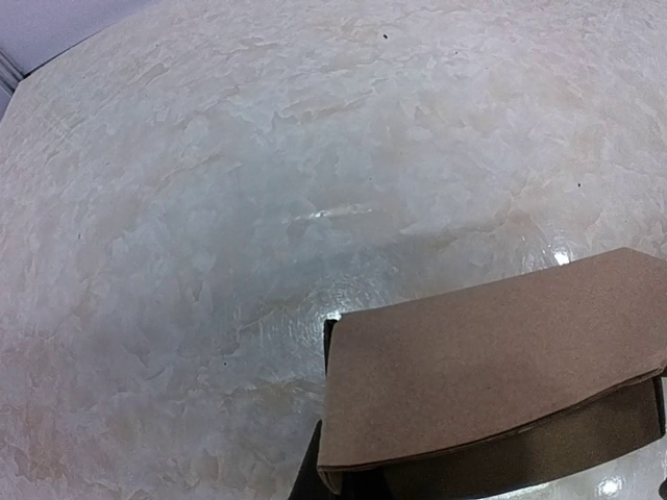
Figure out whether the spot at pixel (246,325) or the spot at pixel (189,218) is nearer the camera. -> The spot at pixel (189,218) and the spot at pixel (246,325) differ in depth, and the closer of them is the spot at pixel (246,325).
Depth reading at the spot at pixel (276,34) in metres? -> The camera sees the spot at pixel (276,34) at a depth of 0.319m.
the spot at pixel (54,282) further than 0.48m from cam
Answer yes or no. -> No.
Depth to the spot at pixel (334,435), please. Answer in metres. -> Relative to the camera, the spot at pixel (334,435) sits at a depth of 0.062m.
